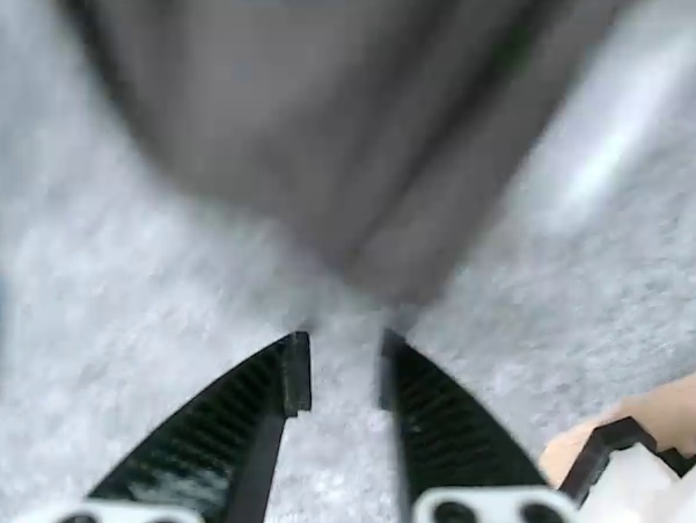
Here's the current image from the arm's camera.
1. Estimate how far from the lens pixel (276,354) is.
12.3 centimetres
2. Is pixel (233,123) located more distant from the camera compared to pixel (561,216)?
no
3. As seen in the photo, which lies farther from the camera: pixel (320,176) or pixel (615,420)?
pixel (615,420)
